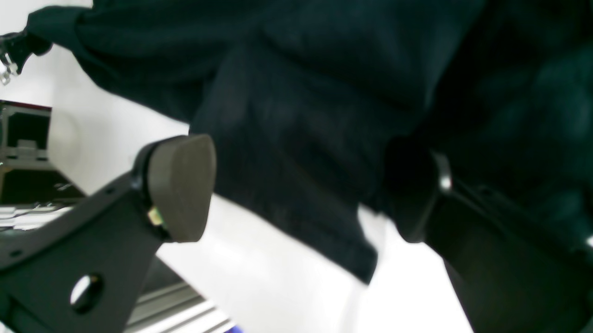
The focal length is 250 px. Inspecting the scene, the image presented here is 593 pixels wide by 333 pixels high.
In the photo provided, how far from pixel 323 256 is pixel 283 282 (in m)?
0.049

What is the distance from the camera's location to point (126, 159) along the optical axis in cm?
37.8

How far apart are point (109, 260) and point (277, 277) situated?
176mm

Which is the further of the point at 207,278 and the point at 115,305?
the point at 207,278

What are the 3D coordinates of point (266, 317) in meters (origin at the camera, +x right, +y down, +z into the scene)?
(-0.027, 0.135, 0.226)

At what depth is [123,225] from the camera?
0.214 feet

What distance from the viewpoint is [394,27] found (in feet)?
0.470

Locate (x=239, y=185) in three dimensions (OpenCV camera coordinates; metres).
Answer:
(-0.052, 0.017, 0.229)

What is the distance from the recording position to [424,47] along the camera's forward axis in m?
0.137

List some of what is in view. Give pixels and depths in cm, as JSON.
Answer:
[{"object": "hanging t-shirt", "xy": [301, 93], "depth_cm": 18.2}]

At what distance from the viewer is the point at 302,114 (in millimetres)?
180

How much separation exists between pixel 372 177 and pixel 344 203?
0.028 m

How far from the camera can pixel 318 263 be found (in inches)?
7.80

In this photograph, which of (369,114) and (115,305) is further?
(369,114)

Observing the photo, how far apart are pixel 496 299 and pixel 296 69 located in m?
0.168

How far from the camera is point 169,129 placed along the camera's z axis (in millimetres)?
313

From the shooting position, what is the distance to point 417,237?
8.1 cm
